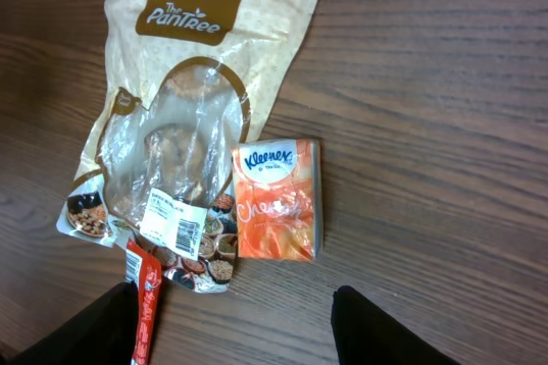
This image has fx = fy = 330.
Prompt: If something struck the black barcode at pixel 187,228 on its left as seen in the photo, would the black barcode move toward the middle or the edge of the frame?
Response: The middle

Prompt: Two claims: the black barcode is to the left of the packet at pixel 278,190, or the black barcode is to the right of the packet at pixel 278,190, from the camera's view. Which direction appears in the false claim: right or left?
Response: Right

